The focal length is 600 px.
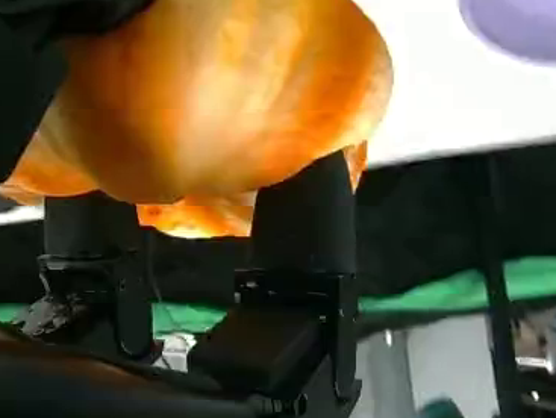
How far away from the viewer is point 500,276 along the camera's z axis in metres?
0.71

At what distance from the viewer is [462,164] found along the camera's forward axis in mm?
744

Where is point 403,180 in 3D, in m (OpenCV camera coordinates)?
(0.155, -0.033, 0.747)

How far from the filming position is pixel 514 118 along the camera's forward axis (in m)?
0.39

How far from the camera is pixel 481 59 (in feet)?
0.95

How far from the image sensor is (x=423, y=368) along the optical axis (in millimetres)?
1345

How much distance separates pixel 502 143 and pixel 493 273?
0.32 m

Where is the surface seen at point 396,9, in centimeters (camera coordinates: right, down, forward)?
(4.5, -7.6, 23.5)

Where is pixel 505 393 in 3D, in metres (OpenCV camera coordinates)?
(0.272, 0.221, 0.701)

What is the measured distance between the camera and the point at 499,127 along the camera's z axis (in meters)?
0.40

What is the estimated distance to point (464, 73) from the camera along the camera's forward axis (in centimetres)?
30.3

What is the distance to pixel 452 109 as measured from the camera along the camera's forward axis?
1.155 feet

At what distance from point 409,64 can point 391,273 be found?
47.2cm

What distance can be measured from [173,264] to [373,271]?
259 millimetres

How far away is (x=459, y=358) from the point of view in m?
1.31
